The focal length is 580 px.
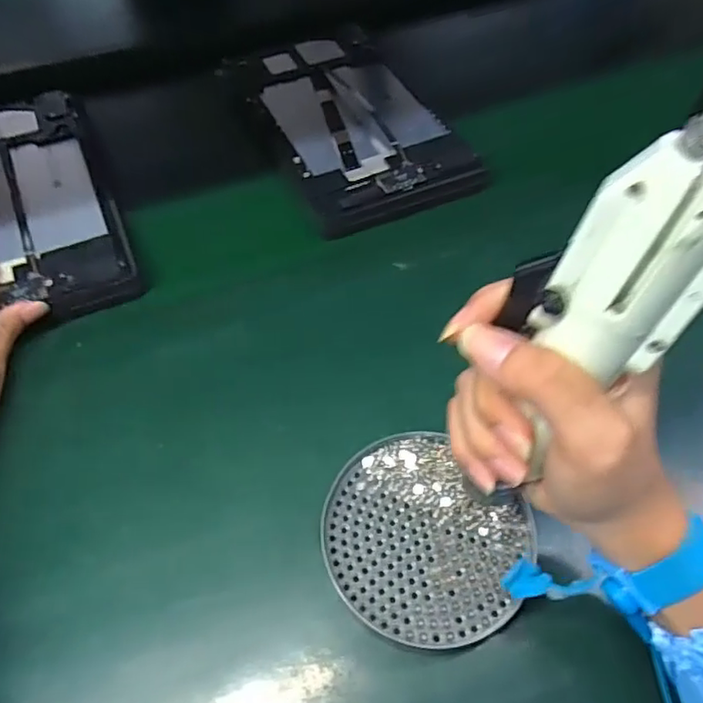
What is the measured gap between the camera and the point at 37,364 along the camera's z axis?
0.386 m

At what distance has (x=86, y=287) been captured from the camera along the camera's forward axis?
1.344 ft

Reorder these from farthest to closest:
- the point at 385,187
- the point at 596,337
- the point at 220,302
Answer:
the point at 385,187, the point at 220,302, the point at 596,337

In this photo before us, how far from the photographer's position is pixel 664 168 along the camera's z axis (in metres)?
0.159

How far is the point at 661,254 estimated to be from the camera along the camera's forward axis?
6.53 inches

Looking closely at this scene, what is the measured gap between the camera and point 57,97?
1.742 ft

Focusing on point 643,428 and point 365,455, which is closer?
point 643,428

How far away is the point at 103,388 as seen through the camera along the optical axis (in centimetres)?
38.4

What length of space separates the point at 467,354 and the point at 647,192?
7.9 centimetres

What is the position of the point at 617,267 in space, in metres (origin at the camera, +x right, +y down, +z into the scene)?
(0.079, -0.025, 0.174)

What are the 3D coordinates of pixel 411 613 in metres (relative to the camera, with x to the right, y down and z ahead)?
(0.031, 0.135, 0.299)

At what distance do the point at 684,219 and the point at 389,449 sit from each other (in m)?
0.220

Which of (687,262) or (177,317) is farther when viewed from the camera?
(177,317)

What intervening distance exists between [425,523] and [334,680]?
9.2 cm

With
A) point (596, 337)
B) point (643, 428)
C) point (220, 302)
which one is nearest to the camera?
point (596, 337)

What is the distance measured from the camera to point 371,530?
1.059ft

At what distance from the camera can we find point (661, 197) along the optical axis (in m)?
0.158

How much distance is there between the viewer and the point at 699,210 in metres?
0.155

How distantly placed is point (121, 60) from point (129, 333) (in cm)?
59.3

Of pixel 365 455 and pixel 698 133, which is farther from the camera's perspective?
pixel 365 455

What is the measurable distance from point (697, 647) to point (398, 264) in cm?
29.9

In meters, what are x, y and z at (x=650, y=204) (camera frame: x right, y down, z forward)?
(0.083, -0.040, 0.161)
